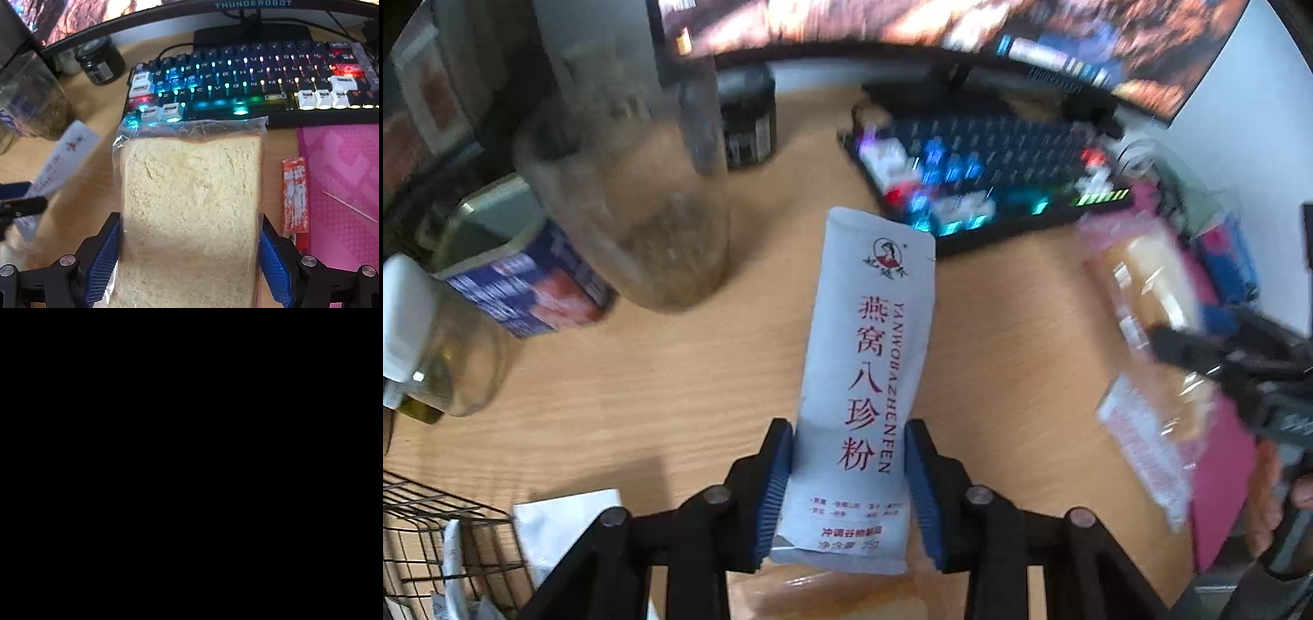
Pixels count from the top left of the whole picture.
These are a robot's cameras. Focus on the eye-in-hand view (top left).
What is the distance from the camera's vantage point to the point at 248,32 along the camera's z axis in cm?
30.6

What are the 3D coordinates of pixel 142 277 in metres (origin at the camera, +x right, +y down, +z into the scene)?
(-0.023, 0.060, 0.095)

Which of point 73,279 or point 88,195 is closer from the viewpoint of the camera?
point 73,279

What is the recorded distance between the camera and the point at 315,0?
0.15 meters

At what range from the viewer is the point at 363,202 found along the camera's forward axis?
0.15 metres

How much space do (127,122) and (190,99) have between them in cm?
7.4

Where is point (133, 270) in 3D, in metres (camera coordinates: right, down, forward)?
(-0.027, 0.057, 0.096)

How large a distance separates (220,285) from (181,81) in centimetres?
20.8

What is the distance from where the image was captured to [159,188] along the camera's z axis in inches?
4.28

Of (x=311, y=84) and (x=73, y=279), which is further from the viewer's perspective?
(x=311, y=84)

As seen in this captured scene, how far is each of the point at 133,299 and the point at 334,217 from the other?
0.16 m

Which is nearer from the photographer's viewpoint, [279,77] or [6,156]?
[279,77]

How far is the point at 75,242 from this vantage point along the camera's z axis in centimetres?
20.3

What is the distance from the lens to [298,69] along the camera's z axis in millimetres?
204

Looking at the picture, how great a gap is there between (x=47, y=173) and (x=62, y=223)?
0.07 m

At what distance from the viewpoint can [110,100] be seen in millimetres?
304

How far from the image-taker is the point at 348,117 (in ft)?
0.59
